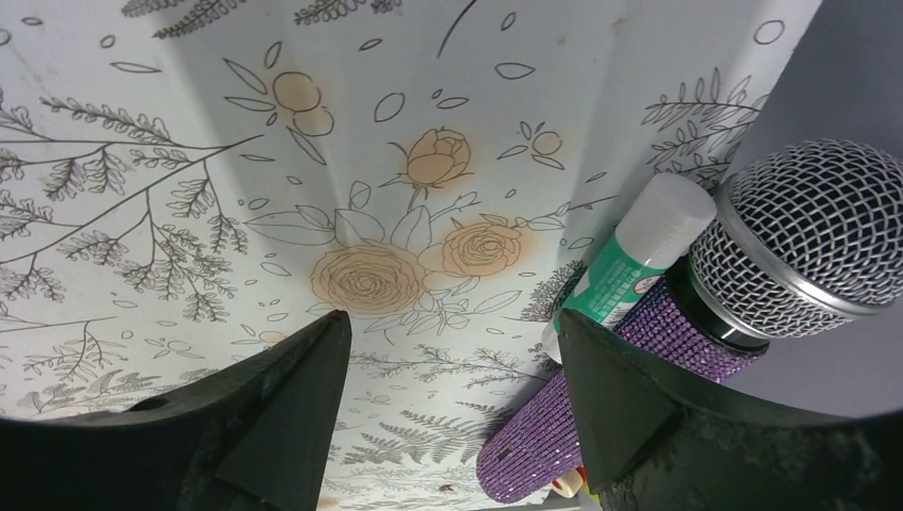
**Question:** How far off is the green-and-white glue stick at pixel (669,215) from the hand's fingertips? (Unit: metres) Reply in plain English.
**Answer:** The green-and-white glue stick at pixel (669,215) is located 0.07 metres from the end effector's fingertips.

